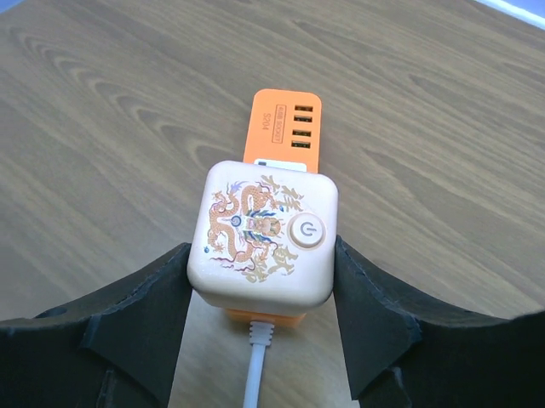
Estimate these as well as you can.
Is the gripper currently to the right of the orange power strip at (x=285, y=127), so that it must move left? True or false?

False

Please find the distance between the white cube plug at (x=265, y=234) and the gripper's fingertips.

0.020 m

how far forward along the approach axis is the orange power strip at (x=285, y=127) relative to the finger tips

0.105 m

